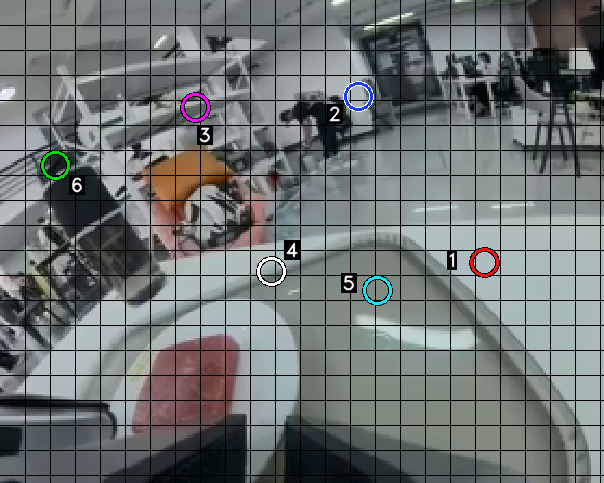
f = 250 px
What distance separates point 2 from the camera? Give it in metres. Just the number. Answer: 4.920
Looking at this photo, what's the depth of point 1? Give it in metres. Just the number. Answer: 0.169
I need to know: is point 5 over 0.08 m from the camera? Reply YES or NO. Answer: YES
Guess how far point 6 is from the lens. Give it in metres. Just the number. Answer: 0.246
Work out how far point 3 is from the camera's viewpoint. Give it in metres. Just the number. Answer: 2.128
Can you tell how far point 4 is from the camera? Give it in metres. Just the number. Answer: 0.255
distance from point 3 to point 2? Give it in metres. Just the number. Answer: 3.888
